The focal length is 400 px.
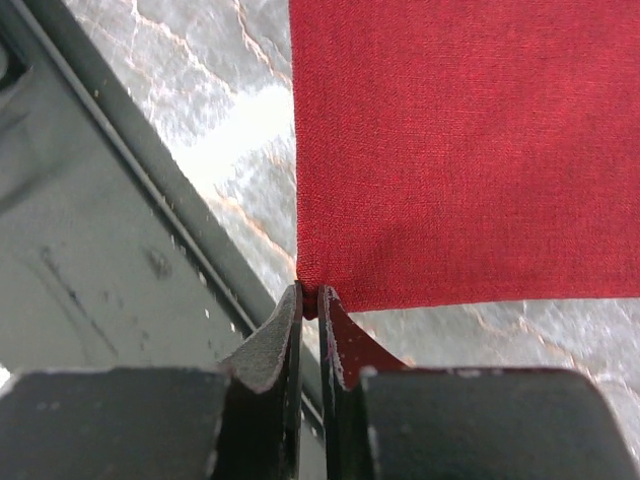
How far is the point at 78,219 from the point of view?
19.8 centimetres

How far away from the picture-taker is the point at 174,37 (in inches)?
7.51

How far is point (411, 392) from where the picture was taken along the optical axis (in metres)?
0.033

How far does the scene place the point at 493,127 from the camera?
0.192 metres

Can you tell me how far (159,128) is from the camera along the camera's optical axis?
0.196 metres

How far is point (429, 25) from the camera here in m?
0.189

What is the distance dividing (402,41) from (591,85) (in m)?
0.095

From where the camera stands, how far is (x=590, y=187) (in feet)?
0.644

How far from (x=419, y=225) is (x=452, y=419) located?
0.166 m

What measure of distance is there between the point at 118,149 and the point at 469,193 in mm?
176

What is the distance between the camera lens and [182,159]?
0.197 metres

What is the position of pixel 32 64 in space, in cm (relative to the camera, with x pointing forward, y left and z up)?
(19.2, 14.1, 8.6)

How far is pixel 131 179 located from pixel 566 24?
226 millimetres

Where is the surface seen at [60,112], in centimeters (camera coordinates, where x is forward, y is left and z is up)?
(19.4, 12.9, 6.4)

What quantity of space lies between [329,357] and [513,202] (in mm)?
151

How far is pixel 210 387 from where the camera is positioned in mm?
34

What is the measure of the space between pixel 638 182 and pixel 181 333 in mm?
244

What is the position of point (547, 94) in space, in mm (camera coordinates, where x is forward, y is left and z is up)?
(192, -110, 70)
